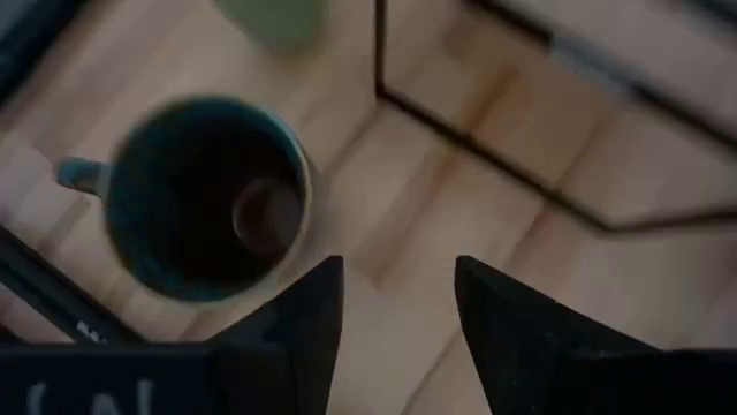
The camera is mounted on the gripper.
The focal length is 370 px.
Q: In the wrist view, how should the gripper be shifted to sit in line with the handle? No need to be exact.
A: 0.14 metres left and 0.01 metres up to line up with the handle.
Q: Does the mug @ (203, 185) lie on the left-hand or right-hand side of the gripper?
A: Looks like left.
Q: gripper pushed 0.1 metres where it points... still short of the handle?
A: Nope.
Q: if the hand moves 0.2 metres straight ahead, does it still fall short of the mug @ (203, 185)
A: Nope.
